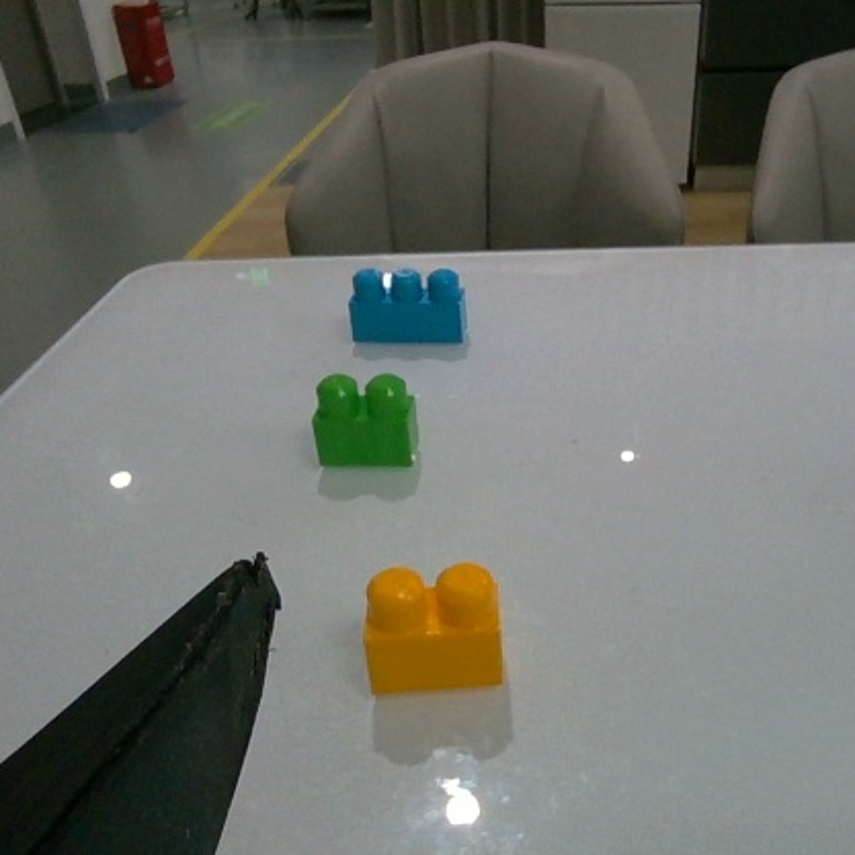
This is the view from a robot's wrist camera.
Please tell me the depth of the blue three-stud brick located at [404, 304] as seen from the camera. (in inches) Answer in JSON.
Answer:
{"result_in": 27.3}
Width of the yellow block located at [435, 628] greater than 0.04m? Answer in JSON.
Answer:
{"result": true}
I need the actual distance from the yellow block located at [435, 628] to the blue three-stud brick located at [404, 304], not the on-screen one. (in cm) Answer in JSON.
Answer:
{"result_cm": 36.8}
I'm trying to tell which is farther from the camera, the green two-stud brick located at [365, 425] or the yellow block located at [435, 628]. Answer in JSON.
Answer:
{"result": "green two-stud brick"}
